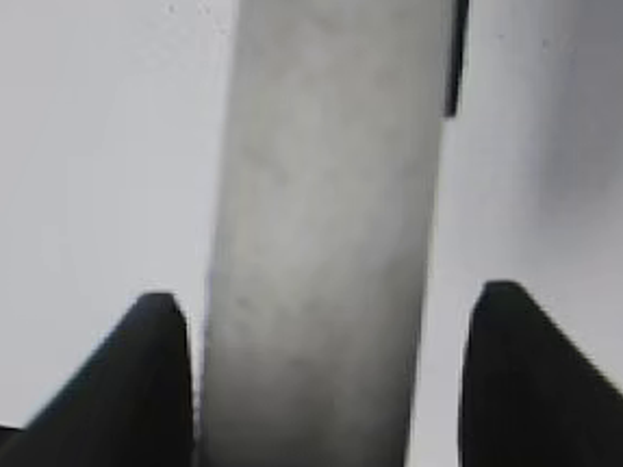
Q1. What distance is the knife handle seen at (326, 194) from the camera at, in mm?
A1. Its depth is about 86 mm.

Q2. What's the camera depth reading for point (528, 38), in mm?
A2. The camera is 214 mm from point (528, 38).

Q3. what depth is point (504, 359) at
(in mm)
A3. Somewhere near 99 mm.

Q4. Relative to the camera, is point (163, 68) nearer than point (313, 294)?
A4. no

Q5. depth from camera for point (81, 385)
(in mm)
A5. Approximately 97 mm.

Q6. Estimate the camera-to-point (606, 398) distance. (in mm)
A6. It's 93 mm away.

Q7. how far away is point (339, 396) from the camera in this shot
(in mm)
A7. Approximately 88 mm.

